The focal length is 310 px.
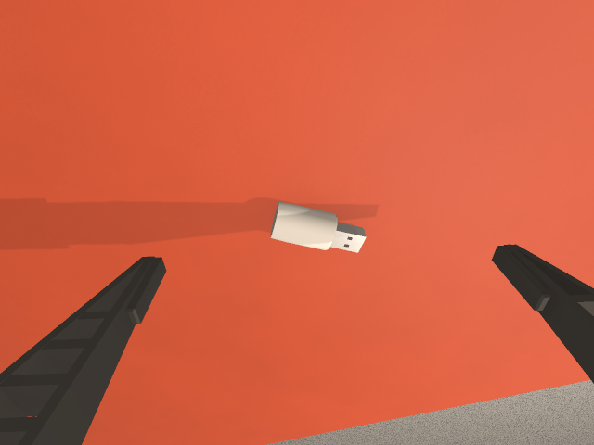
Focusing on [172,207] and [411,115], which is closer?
[411,115]

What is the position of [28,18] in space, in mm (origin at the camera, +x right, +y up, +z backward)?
(-71, 54, -83)

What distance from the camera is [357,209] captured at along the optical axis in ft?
0.390

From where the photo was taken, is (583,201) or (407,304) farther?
(407,304)

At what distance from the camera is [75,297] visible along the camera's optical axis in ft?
0.498

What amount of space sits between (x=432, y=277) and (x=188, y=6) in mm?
133

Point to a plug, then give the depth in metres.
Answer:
(315, 229), 0.111 metres

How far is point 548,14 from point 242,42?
0.080 meters

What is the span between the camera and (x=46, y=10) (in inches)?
3.24

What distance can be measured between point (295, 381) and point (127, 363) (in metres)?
0.102

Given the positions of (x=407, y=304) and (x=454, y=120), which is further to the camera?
(x=407, y=304)

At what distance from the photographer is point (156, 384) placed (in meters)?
0.203

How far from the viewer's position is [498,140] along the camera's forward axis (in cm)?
10.2

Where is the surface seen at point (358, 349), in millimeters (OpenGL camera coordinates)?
(34, -70, -175)

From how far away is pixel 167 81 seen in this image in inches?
3.63

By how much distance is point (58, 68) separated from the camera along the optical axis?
0.091m

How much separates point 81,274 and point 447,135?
0.526ft

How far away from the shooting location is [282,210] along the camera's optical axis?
10.9 centimetres
